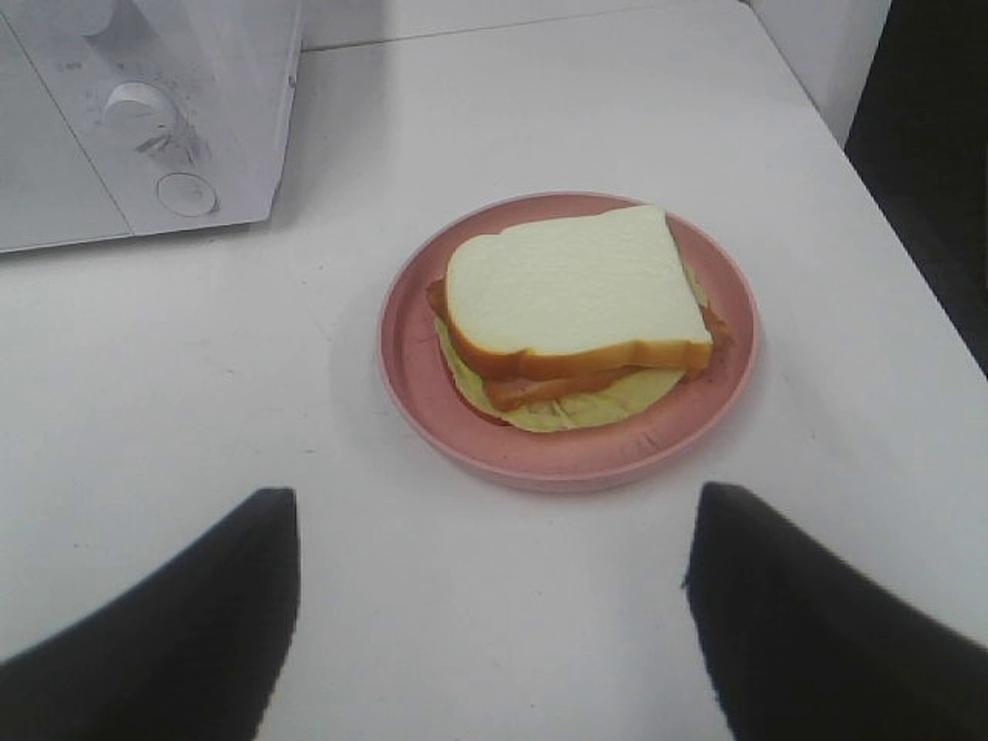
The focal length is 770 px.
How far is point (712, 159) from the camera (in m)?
0.55
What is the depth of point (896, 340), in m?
0.44
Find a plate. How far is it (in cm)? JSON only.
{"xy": [605, 456], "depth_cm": 39.2}
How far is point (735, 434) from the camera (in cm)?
40.4
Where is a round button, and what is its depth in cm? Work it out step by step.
Pixel: (187, 193)
Edges: (158, 195), (215, 195)
Apparent size = 215 - 158 = 57 px
Actual size ≈ 3.5 cm
Depth = focal length * actual size / apparent size = 770 * 3.5 / 57 = 47.3 cm
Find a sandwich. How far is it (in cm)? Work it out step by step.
Pixel: (575, 320)
Edges: (443, 354), (699, 290)
Apparent size = sqrt((699 - 443)^2 + (354 - 290)^2) = 264 px
Actual size ≈ 13.9 cm
Depth = focal length * actual size / apparent size = 770 * 13.9 / 264 = 40.5 cm
